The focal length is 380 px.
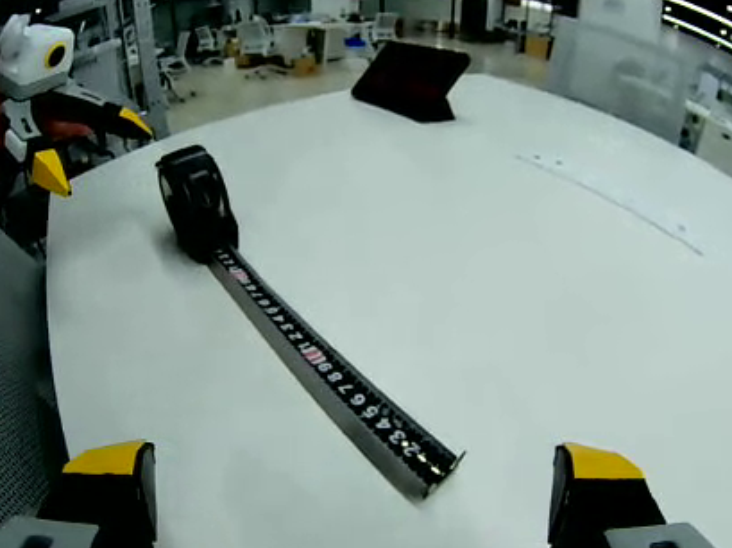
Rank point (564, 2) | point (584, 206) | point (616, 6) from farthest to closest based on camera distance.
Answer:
point (564, 2) → point (616, 6) → point (584, 206)

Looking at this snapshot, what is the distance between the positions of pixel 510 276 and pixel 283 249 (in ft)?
0.614

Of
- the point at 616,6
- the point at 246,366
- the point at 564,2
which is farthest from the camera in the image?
the point at 564,2

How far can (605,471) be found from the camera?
0.274 ft

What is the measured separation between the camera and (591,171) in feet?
1.540

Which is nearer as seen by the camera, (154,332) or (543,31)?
(154,332)

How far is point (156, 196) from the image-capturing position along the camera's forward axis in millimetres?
392

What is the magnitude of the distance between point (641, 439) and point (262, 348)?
25.6cm

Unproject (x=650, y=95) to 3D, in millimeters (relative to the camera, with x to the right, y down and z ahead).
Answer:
(836, -505, 780)

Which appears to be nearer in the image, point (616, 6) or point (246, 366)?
point (246, 366)

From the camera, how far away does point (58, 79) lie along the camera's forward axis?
9.50 inches

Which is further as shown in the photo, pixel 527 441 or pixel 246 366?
pixel 246 366

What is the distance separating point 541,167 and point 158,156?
556 millimetres

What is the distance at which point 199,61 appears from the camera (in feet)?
14.513

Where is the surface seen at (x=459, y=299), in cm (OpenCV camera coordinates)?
(6.8, 1.9, 27.2)

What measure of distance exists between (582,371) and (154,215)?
0.406 meters

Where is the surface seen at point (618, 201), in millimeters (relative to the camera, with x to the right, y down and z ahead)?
(326, -90, 404)

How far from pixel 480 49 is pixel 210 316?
18.499ft

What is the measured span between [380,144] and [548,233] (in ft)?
0.821

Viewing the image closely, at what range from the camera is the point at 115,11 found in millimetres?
956

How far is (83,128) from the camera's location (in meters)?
0.283

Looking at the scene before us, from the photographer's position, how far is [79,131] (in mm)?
279

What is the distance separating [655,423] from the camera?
0.186 metres
